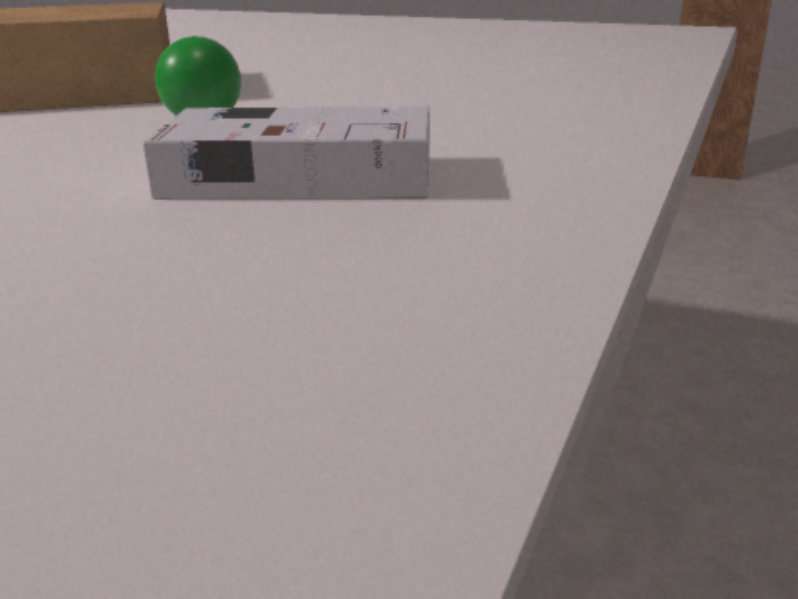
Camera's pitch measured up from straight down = 64 degrees
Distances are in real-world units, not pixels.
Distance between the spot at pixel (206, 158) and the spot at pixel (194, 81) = 0.14 m
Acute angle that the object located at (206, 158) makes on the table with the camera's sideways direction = 3 degrees
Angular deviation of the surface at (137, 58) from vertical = 0 degrees
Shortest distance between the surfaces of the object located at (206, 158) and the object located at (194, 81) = 0.06 m
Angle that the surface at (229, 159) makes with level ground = 90 degrees
